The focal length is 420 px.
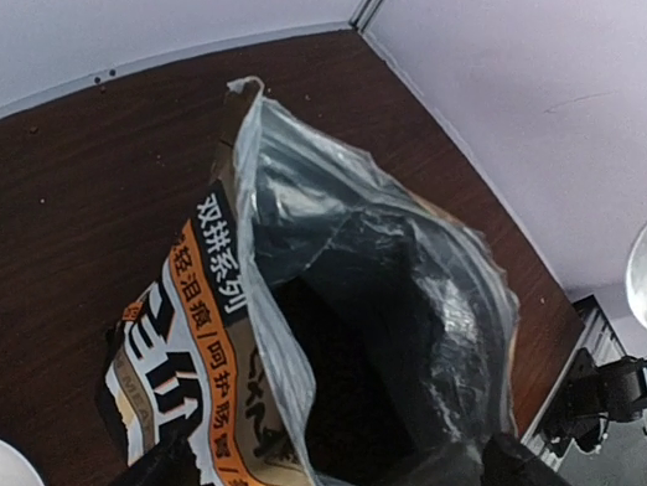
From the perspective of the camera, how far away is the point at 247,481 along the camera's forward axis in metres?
0.128

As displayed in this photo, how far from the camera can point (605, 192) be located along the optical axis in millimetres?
580

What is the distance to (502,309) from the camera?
0.149 metres

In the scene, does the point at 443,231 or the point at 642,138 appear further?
the point at 642,138

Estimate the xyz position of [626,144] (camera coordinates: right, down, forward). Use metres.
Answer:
(0.472, -0.155, 0.520)

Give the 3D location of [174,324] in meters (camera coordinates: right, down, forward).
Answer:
(-0.065, 0.035, 0.170)

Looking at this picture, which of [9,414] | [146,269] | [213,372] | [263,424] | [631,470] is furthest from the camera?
[631,470]

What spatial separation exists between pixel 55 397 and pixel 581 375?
712mm

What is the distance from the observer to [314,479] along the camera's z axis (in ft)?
0.331

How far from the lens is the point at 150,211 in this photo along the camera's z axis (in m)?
0.423

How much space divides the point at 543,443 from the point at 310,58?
0.692 meters

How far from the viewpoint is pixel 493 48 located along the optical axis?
0.614m

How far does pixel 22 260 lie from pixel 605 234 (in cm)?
83.1

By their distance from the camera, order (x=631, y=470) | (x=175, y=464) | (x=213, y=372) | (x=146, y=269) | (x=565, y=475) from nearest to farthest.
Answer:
(x=175, y=464) < (x=213, y=372) < (x=146, y=269) < (x=565, y=475) < (x=631, y=470)

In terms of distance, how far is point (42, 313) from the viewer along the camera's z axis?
1.092ft

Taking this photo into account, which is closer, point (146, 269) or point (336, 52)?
point (146, 269)

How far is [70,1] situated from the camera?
35.8 cm

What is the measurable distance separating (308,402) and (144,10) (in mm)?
530

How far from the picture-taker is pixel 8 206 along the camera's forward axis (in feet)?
1.165

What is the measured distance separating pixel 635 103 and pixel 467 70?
298 mm

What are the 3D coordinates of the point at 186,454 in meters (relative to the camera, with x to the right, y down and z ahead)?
(-0.034, 0.052, 0.091)

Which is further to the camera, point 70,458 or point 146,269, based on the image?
point 146,269

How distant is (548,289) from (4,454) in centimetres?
75.3
